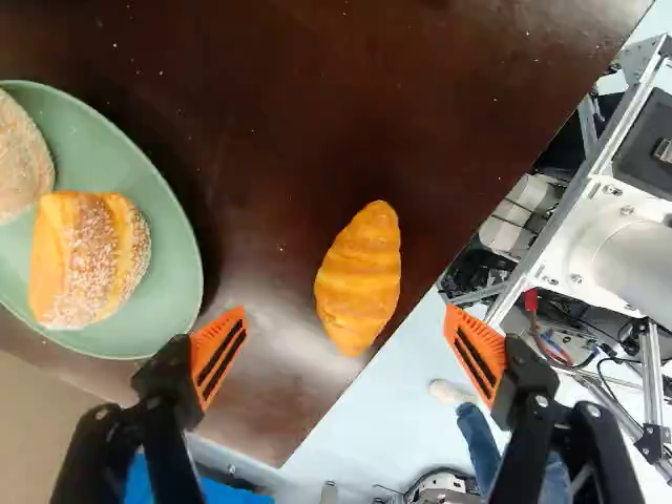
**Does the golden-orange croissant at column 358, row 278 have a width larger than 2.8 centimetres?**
yes

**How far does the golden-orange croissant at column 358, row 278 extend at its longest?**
approx. 11.3 centimetres

